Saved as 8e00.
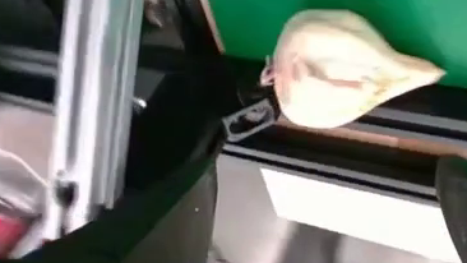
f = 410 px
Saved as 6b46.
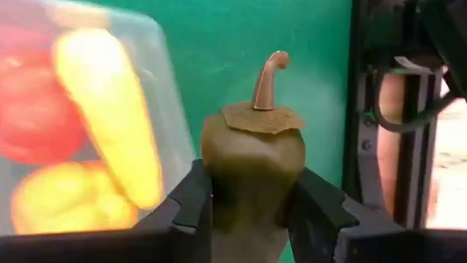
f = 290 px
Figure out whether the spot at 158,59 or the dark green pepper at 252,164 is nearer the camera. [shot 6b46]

dark green pepper at 252,164

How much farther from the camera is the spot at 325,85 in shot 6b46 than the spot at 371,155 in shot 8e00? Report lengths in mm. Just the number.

45

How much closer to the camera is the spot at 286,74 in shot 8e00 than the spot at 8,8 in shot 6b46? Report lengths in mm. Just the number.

82

